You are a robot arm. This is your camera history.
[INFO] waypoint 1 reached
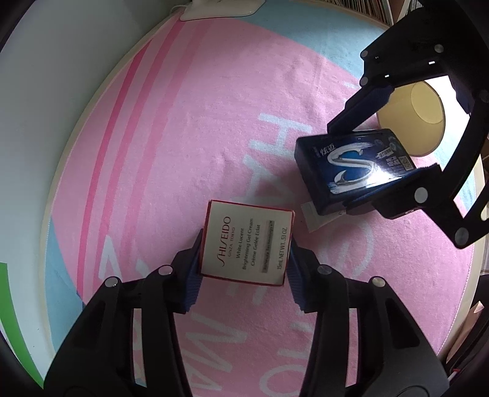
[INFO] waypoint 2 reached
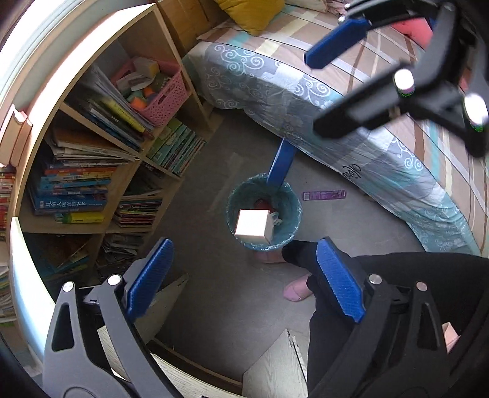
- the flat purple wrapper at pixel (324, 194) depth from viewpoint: 86.3 centimetres
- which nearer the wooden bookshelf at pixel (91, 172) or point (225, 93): the wooden bookshelf at pixel (91, 172)
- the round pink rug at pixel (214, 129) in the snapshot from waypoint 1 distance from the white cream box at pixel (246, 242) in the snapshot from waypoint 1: 10.7 centimetres
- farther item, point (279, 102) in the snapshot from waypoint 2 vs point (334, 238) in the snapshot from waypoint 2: point (334, 238) in the snapshot from waypoint 2
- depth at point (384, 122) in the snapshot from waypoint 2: 5.1 centimetres
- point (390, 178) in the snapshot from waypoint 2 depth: 52.4 centimetres
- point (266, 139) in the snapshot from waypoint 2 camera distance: 93.5 centimetres
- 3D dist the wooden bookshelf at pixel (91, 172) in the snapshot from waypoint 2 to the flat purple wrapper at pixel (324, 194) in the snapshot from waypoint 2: 96.0 centimetres
